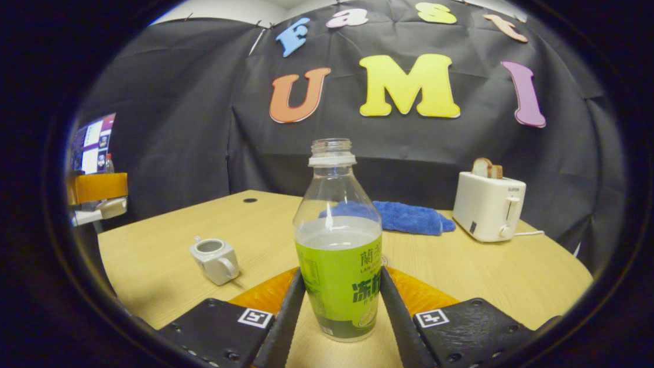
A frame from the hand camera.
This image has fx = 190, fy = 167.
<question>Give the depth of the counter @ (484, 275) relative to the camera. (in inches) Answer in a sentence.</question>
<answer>From where the picture was taken, the counter @ (484, 275) is about 7.6 in away.</answer>
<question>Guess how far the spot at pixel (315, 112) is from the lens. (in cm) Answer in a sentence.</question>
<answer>The spot at pixel (315, 112) is at a depth of 71.0 cm.</answer>
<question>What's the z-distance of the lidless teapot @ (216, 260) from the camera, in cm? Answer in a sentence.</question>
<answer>The camera is separated from the lidless teapot @ (216, 260) by 20.2 cm.</answer>
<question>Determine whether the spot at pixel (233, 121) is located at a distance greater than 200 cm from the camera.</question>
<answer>no</answer>
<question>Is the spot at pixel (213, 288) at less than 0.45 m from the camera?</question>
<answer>yes</answer>
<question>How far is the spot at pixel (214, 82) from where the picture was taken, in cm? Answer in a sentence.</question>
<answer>The distance between the lens and the spot at pixel (214, 82) is 75.8 cm.</answer>
